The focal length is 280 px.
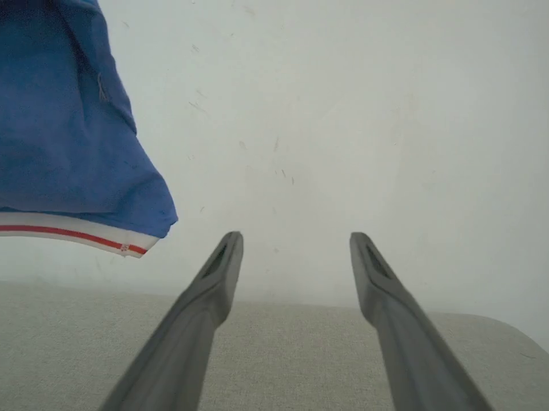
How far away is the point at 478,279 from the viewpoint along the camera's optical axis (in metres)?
0.54

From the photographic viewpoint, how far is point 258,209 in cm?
56.2

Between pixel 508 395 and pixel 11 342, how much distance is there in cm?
59.5

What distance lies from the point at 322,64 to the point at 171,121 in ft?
0.94

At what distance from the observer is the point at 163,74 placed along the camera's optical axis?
1.716ft

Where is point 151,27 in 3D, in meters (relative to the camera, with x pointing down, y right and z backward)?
(-0.299, -0.204, -0.505)

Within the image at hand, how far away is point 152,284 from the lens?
24.99 inches

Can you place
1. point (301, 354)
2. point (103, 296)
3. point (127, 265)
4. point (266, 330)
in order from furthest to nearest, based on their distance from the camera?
point (127, 265) → point (103, 296) → point (266, 330) → point (301, 354)

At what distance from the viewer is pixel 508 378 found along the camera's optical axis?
0.30 metres

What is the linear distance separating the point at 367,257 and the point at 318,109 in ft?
1.49

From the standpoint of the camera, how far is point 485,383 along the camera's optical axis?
295 millimetres

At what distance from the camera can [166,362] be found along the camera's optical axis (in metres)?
0.06

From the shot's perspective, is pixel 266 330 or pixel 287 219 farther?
pixel 287 219

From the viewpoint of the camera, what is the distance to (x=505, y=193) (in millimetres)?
493

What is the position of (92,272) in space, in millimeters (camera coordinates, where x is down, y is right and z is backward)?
(149, -404, -647)

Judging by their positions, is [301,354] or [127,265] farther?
[127,265]

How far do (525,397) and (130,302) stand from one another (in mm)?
555
